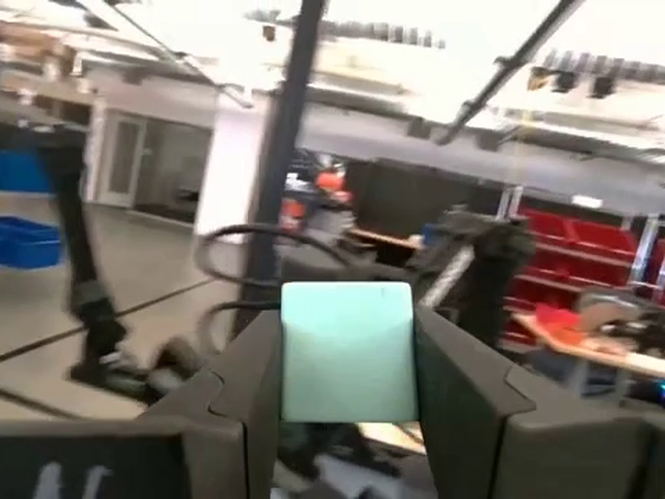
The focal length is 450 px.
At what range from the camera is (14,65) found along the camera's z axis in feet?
8.59

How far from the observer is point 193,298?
3856mm

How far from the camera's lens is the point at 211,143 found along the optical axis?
16.526 feet

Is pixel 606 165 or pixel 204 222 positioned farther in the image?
pixel 204 222

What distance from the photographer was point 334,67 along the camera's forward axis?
170.02 inches

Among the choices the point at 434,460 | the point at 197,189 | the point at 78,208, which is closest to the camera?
the point at 434,460

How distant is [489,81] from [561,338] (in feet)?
6.75

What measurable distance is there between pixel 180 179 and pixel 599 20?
13.454 ft

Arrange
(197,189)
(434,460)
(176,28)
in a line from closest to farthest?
(434,460), (176,28), (197,189)

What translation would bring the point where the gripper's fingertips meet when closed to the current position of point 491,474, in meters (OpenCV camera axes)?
(0.022, 0.013, -0.044)

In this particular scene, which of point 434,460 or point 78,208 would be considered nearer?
point 434,460

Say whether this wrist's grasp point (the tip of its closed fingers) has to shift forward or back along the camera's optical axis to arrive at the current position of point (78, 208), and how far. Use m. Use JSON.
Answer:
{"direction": "forward", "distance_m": 0.539}

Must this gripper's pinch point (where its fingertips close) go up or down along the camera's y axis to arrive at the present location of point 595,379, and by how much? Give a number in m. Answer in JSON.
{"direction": "down", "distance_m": 0.760}

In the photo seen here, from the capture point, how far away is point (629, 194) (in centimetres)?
424.4

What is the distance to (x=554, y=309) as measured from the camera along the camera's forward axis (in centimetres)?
254.2

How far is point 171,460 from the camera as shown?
0.120 feet

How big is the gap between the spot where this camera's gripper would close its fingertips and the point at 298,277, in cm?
20.8

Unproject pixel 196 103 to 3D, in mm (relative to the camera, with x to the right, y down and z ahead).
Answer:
(-1538, -1639, 4908)

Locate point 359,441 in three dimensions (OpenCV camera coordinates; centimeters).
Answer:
(3.7, 27.8, 65.2)

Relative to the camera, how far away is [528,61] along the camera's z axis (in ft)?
9.67

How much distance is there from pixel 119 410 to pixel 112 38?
3.81m

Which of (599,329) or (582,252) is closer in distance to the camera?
(599,329)

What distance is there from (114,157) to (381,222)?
10.155 feet

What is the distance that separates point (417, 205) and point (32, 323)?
3109mm

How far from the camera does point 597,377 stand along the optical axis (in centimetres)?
282.5

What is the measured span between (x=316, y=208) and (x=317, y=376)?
2.43 meters

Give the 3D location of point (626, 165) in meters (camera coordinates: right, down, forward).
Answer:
(2.648, -0.759, 4.271)
